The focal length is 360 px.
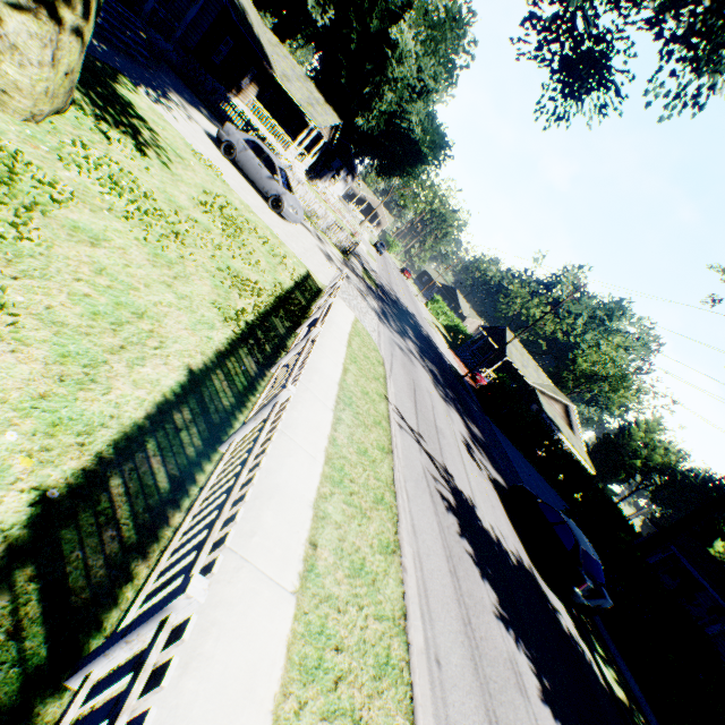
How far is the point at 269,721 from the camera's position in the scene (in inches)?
117

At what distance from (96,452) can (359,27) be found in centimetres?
4289

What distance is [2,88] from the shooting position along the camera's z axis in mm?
5566

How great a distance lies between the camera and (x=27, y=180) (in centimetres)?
515

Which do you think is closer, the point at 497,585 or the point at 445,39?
the point at 497,585

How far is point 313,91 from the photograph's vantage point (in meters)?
33.1

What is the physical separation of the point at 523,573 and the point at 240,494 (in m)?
10.9

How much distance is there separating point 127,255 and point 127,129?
19.8 ft

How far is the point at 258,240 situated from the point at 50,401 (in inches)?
379

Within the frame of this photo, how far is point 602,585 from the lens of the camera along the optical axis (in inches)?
464

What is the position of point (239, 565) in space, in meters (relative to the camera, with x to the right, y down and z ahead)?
(-1.25, 2.06, 3.68)

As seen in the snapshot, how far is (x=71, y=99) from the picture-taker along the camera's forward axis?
7098 millimetres

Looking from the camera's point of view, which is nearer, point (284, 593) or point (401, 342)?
point (284, 593)

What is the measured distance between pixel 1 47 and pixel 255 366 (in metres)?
5.95

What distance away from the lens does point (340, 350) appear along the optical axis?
10.7 meters

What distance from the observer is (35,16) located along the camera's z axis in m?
5.50

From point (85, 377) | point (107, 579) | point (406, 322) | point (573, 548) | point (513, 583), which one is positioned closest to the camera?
point (107, 579)

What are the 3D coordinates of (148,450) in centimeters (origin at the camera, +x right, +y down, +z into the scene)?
(-227, 93, 385)

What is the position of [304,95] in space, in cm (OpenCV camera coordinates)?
(-502, -2294, 3117)

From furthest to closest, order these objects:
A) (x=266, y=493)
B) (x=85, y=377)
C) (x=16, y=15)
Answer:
(x=16, y=15) > (x=266, y=493) > (x=85, y=377)

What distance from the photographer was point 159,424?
417cm

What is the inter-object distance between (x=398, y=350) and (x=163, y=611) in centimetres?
1633

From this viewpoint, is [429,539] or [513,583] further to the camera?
[513,583]
